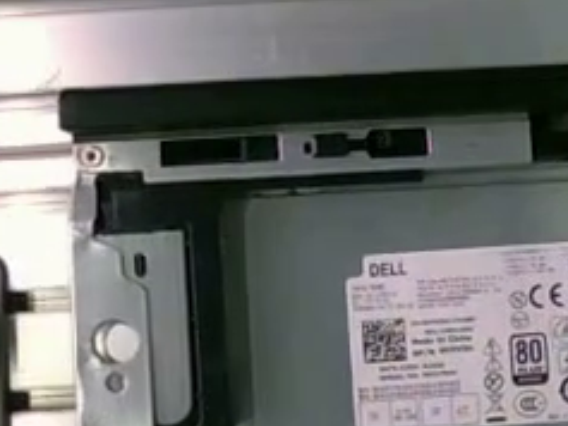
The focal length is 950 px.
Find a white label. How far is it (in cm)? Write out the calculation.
Location: (504, 336)
Endpoints: (505, 246), (517, 425)
Size in pixels = √((517 - 505)² + (425 - 246)²) = 179 px
Actual size ≈ 4.3 cm
Distance from the camera = focal length × actual size / size in pixels = 950 × 4.3 / 179 = 22.8 cm
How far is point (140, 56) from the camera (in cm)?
38.3
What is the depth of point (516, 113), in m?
0.216
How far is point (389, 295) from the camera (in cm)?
22.4
